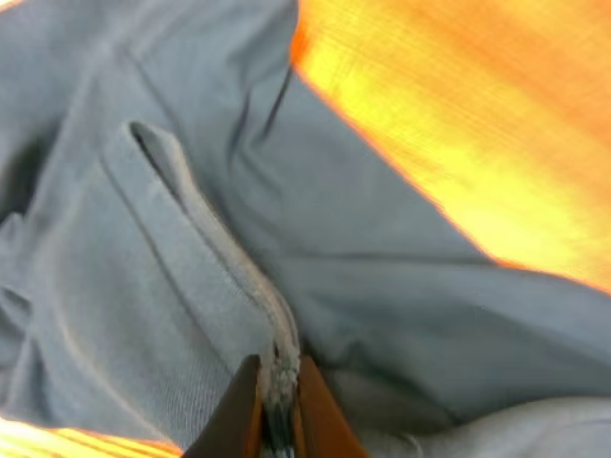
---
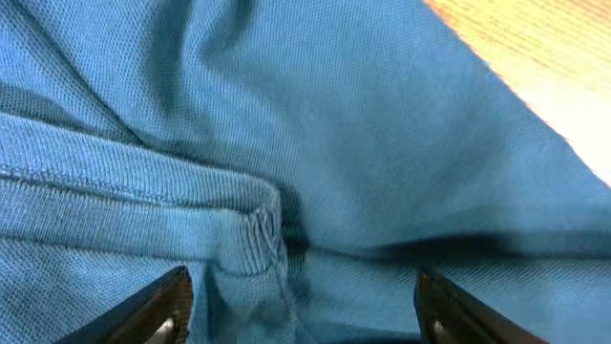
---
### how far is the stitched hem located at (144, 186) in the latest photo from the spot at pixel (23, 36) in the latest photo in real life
The distance is about 2.2 in.

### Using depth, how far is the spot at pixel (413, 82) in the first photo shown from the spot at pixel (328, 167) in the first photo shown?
4.2 in or so.

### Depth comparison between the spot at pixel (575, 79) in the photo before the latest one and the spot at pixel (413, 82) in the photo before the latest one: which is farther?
My answer is the spot at pixel (575, 79) in the photo before the latest one.

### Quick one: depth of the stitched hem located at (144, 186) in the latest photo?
Around 4.1 in.

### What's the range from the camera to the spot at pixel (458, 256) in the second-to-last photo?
Roughly 12.9 in.

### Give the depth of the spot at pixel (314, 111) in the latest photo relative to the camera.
4.6 in.

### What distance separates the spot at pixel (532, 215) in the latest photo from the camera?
5.3 in or so.

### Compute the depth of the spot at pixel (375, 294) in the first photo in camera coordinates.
It's about 11.5 in away.

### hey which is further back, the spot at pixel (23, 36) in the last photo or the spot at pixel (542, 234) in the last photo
The spot at pixel (542, 234) in the last photo is deeper.

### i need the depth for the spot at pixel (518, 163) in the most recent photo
It's roughly 5.2 in from the lens.

